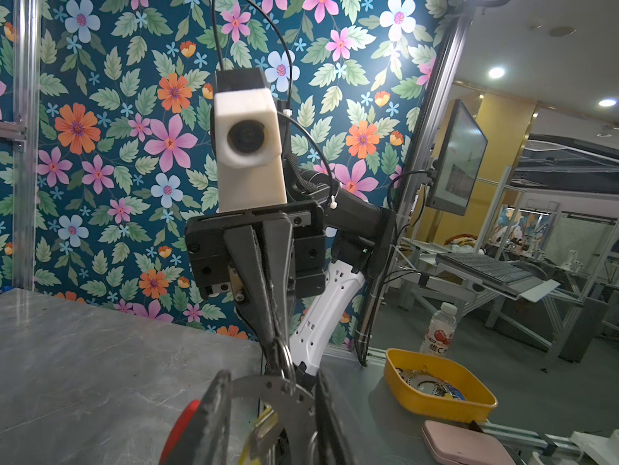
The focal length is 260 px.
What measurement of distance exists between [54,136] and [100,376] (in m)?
0.583

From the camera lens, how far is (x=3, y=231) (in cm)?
57.9

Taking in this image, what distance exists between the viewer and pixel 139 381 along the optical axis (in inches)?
19.08

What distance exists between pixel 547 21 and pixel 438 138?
8.373 feet

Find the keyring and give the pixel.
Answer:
(267, 388)

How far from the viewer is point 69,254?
665mm

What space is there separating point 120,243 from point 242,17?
2.093 ft

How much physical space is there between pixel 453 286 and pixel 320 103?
55.9 cm

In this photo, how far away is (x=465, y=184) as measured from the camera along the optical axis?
73.8 cm

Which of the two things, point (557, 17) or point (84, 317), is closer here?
point (84, 317)

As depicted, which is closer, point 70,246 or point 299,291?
point 299,291

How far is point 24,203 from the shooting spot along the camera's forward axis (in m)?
0.603

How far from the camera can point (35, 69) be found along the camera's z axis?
559 mm

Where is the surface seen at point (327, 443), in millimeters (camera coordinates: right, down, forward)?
(4, 49, 65)

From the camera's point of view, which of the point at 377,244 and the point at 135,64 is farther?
the point at 135,64

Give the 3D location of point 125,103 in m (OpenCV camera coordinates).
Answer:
(-0.471, -0.309, 0.609)

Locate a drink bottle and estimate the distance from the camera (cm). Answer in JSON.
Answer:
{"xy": [440, 328], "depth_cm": 83.5}

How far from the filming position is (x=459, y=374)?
2.517ft

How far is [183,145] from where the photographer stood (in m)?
0.649

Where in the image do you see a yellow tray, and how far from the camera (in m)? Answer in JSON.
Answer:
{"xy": [437, 407], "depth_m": 0.628}
